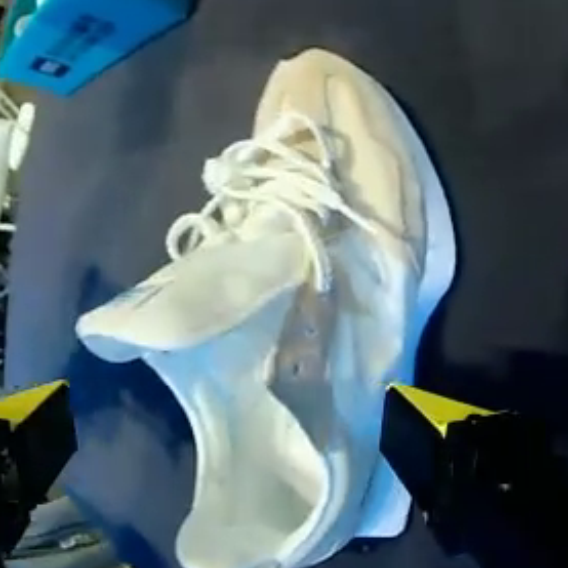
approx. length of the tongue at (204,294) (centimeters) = 8.5
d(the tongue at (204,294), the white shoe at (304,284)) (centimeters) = 3.9
